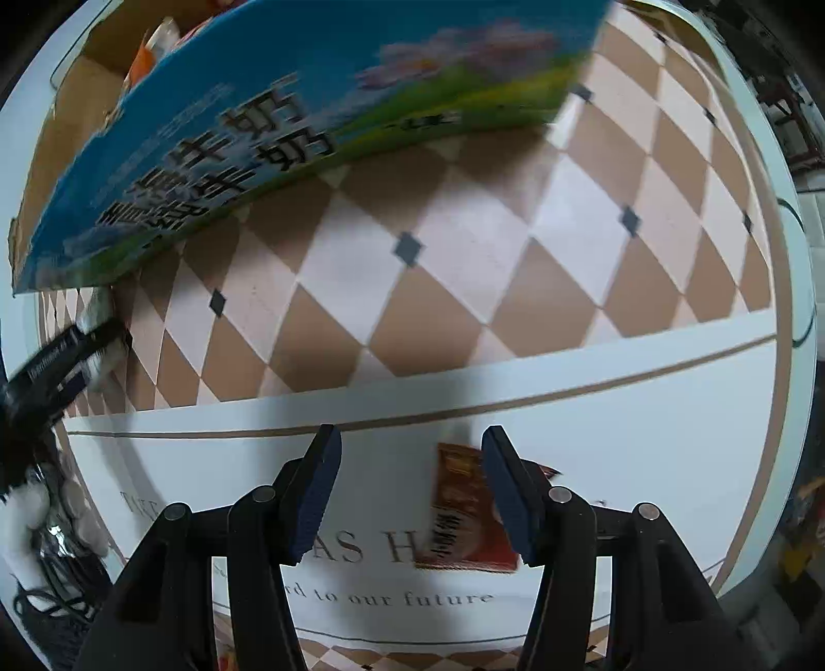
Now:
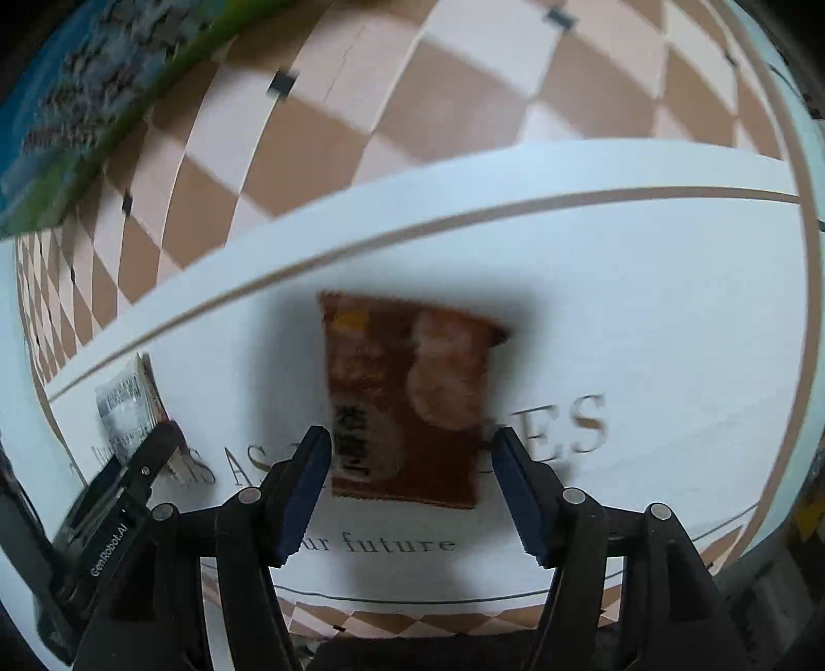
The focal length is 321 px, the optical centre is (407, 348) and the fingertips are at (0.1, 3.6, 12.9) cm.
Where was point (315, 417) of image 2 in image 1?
[417, 520]
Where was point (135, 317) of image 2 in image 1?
[221, 412]
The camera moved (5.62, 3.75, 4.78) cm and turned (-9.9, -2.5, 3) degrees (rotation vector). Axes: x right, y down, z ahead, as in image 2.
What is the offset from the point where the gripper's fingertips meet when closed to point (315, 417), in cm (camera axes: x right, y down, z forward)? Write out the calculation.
Match in image 1: (417, 520)
Lens distortion: noticeable, but triangulation still works here
Without the rotation = (417, 520) rotated by (9.9, 2.5, -3) degrees = (437, 453)
Disparity in x = 437 − 315 = 122 px
Pixels from centre = 437 − 407 = 30 px
Depth = (focal length × move right − pixels from centre × move ahead) ÷ disparity = (321 × 5.62 − 30 × 4.78) ÷ 122 = (1804.02 − 143.4) ÷ 122 = 1660.62 ÷ 122 = 13.6 cm
Right of the camera ≈ -4.1 cm
Down from the camera ≈ 3.0 cm
From the fingertips = (right, down, depth) − fingertips = (-4.1, 3.0, 13.6) − (0.1, 3.6, 12.9) = (-4.2, -0.6, 0.7) cm
Would the fingertips close on that exact spot? maybe
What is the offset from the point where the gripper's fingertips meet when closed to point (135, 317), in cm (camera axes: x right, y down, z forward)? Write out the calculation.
Match in image 1: (221, 412)
Lens distortion: too large to triangulate
Estimated depth ≈ 14.6 cm
Right of the camera ≈ -17.1 cm
Down from the camera ≈ -2.0 cm
From the fingertips = (right, down, depth) − fingertips = (-17.1, -2.0, 14.6) − (0.1, 3.6, 12.9) = (-17.2, -5.6, 1.7) cm
Would the fingertips close on that exact spot? no
